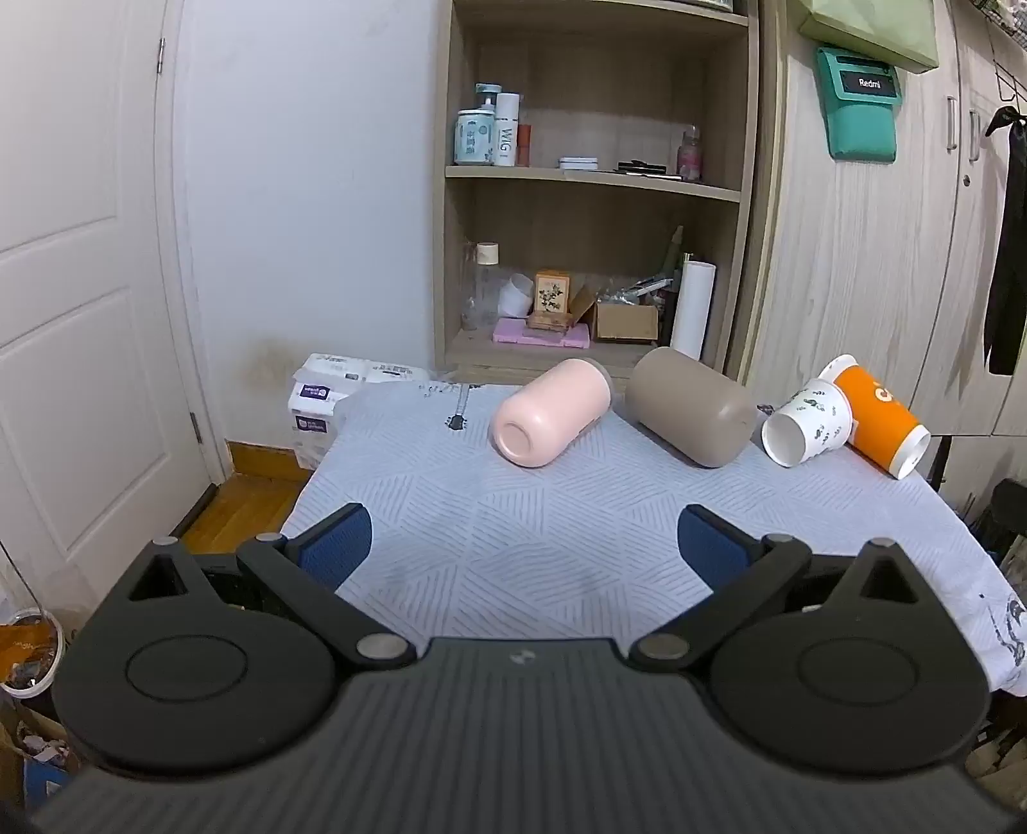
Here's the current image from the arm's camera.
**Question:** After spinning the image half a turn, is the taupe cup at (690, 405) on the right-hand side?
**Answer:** No.

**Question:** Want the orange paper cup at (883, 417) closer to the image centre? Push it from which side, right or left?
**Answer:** Right.

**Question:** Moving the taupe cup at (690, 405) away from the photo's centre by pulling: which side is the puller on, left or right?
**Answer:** Right.

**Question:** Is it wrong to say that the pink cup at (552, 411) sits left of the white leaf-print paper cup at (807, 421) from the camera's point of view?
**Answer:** No.

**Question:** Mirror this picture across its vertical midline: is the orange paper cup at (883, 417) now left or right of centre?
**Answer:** Left.

